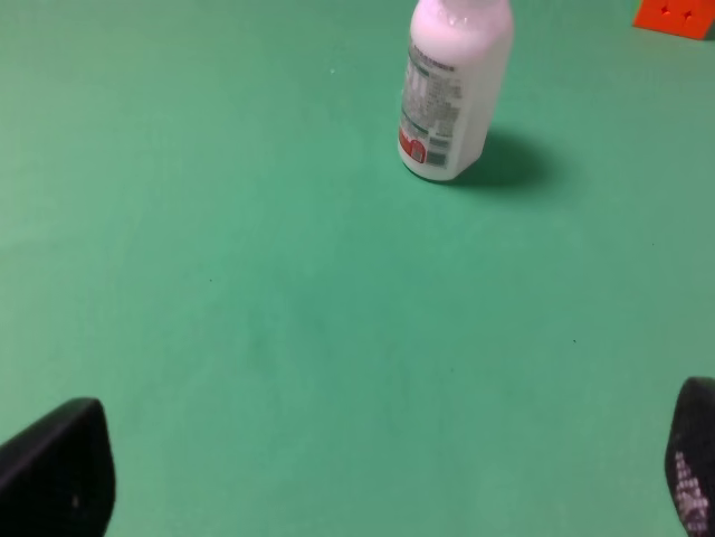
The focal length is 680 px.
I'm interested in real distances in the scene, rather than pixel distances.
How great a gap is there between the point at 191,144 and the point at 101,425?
0.353m

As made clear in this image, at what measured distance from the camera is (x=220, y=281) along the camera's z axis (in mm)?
396

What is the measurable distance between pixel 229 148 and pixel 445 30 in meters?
0.169

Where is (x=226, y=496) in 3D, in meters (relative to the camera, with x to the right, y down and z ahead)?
(-0.067, 0.109, 0.332)

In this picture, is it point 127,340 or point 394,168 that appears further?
point 394,168

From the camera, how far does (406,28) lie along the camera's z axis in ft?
1.717

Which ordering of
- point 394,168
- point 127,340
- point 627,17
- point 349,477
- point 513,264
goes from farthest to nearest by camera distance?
point 627,17 > point 394,168 > point 513,264 > point 127,340 > point 349,477

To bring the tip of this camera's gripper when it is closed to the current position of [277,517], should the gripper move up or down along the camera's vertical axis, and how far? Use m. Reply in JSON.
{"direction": "down", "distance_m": 0.087}

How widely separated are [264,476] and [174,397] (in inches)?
2.52

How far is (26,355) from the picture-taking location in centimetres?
36.6

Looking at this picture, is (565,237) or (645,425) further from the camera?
(565,237)

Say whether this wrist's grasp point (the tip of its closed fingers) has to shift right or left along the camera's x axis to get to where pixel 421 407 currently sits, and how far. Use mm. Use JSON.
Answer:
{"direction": "right", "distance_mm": 27}

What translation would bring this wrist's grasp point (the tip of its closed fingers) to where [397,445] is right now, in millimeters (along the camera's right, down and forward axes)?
(14, 59, 225)

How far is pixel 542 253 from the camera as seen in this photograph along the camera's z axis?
418mm

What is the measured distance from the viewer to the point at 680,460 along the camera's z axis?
0.386 feet

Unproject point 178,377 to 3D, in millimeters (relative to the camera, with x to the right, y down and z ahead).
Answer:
(-99, 56, 363)

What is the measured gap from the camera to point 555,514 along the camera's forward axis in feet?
1.106

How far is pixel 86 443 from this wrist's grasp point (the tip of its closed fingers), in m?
0.051

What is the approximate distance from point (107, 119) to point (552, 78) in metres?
0.316

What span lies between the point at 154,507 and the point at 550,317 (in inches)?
9.27

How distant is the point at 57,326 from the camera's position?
37.6 centimetres

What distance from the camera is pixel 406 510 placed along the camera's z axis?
33.2 centimetres

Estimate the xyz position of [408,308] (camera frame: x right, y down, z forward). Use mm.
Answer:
(26, 21, 392)

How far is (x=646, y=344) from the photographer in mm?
390

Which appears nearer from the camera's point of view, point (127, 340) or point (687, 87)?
point (127, 340)

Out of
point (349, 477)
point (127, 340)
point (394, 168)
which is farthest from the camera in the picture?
point (394, 168)

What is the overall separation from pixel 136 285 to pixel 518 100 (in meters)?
0.291
